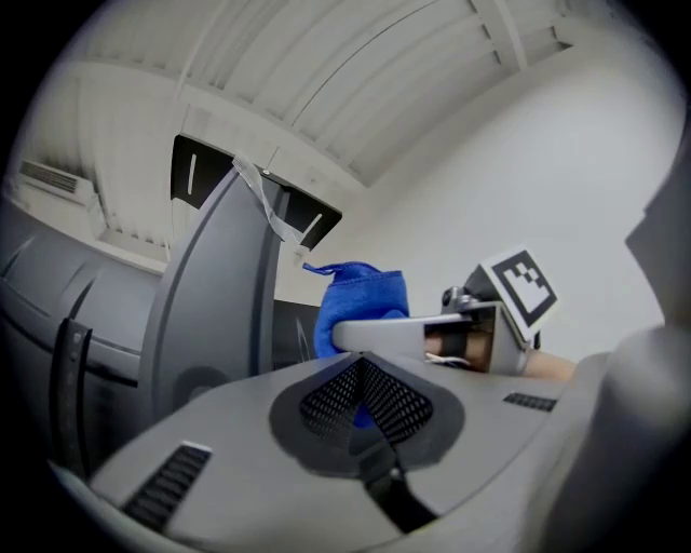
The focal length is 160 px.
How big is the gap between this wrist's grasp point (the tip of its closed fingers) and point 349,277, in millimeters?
61

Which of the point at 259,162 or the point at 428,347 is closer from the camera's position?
the point at 428,347

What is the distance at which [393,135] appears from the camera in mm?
915

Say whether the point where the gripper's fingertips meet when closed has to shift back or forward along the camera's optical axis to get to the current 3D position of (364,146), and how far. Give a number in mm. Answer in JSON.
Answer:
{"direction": "forward", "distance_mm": 862}

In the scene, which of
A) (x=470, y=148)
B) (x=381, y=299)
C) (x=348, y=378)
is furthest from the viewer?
(x=470, y=148)

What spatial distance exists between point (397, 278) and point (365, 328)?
52 millimetres

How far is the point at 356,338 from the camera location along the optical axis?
4.82 inches

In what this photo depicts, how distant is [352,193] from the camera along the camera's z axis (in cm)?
125.1

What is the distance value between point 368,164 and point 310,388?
1369 mm

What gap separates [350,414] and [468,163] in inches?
40.62

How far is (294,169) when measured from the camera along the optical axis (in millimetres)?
1024

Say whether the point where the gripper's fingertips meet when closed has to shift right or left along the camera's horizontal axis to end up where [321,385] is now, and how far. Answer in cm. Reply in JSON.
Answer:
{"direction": "left", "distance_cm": 2.1}

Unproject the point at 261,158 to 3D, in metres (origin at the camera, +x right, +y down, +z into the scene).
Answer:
(-0.609, -0.813, 0.911)

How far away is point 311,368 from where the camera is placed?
83 mm

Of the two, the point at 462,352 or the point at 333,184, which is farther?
the point at 333,184

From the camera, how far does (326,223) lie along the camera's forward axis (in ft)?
0.888

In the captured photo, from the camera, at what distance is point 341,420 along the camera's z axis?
0.261 feet

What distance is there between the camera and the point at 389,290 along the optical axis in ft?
0.453

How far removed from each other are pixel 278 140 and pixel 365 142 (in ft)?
1.934

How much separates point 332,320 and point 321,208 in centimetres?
18.7

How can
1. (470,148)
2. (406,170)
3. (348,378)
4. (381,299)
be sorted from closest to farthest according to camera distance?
1. (348,378)
2. (381,299)
3. (470,148)
4. (406,170)

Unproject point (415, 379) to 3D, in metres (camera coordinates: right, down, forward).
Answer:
(0.032, 0.050, 0.067)

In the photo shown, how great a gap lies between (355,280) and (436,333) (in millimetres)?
76

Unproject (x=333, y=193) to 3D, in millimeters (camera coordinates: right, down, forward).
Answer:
(-132, -658, 1238)

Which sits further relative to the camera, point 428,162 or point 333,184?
point 333,184

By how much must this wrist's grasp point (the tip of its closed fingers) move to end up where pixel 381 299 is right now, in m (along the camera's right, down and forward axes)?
(0.020, -0.032, 0.026)

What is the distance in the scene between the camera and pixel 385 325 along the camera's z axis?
0.379ft
